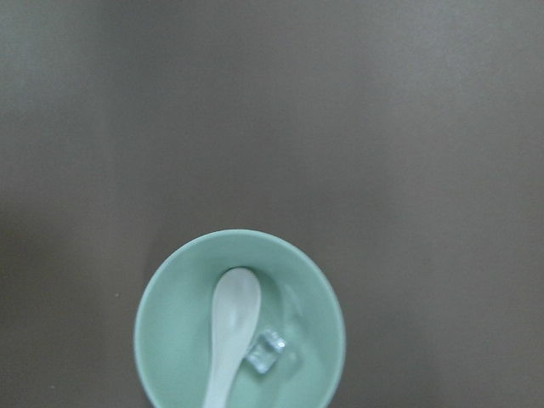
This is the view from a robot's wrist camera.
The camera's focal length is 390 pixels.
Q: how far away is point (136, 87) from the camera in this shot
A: 32.9 cm from the camera.
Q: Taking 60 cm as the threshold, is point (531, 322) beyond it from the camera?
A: Nope
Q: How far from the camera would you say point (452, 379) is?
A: The camera is 26.8 cm from point (452, 379).
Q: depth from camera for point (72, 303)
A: Roughly 31.8 cm.
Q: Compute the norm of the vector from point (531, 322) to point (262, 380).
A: Looks like 18.9 cm.
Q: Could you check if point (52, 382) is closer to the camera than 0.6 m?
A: Yep
